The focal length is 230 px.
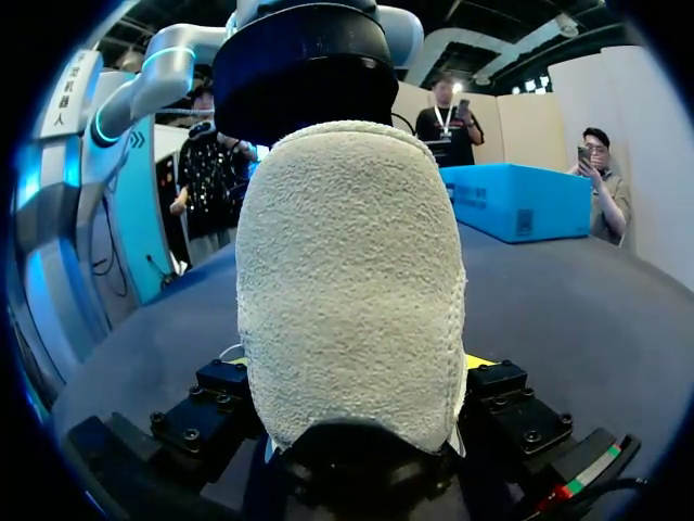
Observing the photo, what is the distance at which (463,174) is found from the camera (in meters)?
0.472

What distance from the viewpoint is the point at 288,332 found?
0.179 feet

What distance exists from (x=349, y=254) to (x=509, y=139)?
2.720m

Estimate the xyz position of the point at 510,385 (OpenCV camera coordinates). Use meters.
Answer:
(0.053, 0.043, 0.062)

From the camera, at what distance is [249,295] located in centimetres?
5.9

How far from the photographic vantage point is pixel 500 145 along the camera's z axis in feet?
6.207

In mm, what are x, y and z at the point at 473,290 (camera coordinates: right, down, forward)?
(117, 25, 221)

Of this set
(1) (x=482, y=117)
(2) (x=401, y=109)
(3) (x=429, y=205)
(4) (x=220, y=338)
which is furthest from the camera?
(1) (x=482, y=117)

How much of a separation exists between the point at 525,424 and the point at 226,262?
508 millimetres

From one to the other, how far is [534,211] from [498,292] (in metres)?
0.243

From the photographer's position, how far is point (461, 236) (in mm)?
419

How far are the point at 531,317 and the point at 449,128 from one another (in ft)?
5.971

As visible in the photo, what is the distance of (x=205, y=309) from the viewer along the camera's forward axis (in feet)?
0.766

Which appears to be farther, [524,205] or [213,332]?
[524,205]

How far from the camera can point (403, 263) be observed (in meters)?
0.056

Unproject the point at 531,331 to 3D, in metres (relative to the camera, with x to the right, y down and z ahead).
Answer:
(0.138, 0.053, 0.144)

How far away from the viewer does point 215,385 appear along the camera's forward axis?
0.064 metres

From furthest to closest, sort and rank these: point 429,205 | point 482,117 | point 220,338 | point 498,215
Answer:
point 482,117 → point 498,215 → point 220,338 → point 429,205

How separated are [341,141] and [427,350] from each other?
0.199 feet

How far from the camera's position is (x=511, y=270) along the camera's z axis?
25.1cm

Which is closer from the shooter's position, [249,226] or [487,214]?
[249,226]

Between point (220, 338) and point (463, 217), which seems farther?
point (463, 217)

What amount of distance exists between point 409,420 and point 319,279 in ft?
0.148
